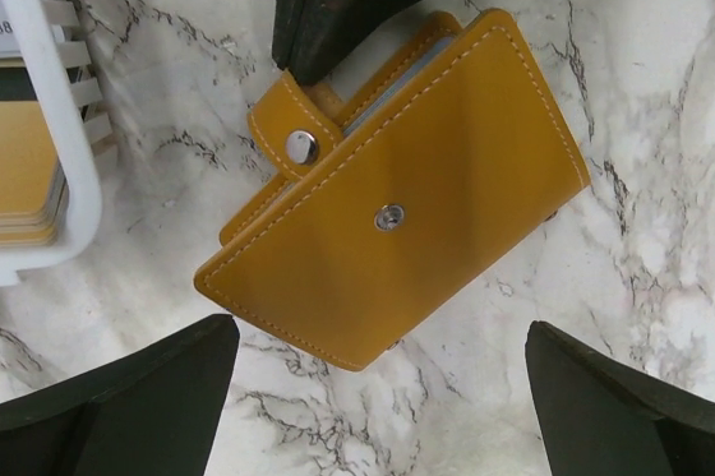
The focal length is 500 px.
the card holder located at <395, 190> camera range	13cm
